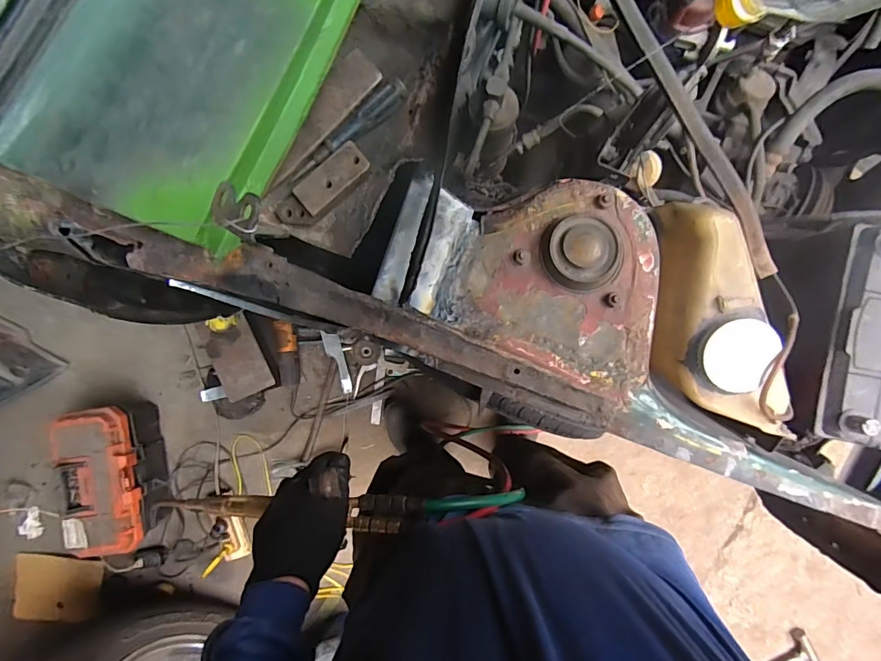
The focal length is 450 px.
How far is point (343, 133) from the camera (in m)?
0.470
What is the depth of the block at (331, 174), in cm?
48.1
